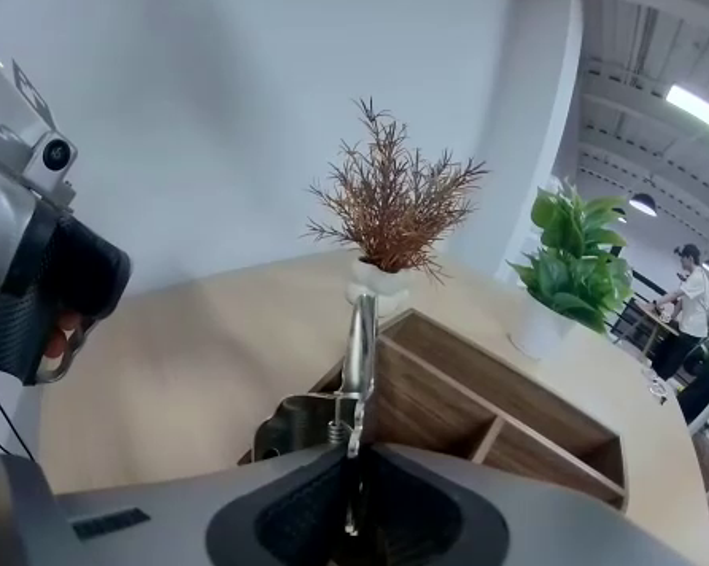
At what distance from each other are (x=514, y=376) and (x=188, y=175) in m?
0.540

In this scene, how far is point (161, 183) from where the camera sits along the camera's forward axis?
1.145ft

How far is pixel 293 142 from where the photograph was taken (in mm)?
485

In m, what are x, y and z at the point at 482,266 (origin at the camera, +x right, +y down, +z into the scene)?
(0.673, -0.105, 1.185)

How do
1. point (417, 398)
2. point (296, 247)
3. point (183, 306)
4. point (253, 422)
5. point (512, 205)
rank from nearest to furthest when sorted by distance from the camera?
point (417, 398)
point (253, 422)
point (183, 306)
point (296, 247)
point (512, 205)

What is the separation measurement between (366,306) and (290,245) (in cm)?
48.8

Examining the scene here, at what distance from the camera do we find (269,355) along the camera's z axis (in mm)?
290

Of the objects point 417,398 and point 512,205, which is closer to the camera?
point 417,398

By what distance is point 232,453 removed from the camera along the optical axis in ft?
0.563

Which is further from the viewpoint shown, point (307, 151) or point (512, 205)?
point (512, 205)

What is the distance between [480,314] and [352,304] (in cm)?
27.1

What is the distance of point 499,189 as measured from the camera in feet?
3.452

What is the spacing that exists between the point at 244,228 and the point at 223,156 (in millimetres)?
147

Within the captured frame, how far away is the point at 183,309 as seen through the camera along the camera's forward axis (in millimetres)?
354

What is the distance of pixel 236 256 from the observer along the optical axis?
0.501 m

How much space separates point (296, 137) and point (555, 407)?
1.971ft

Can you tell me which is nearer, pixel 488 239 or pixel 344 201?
pixel 344 201

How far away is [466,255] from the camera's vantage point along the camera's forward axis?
121.7 centimetres

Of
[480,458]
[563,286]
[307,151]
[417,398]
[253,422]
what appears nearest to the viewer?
[480,458]

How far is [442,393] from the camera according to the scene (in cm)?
13.1

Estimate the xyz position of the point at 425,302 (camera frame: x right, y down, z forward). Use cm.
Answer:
(14.1, 3.7, 46.4)

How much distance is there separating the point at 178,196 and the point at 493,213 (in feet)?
4.082

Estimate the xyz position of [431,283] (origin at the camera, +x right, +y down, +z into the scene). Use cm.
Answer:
(18.2, -0.1, 55.4)
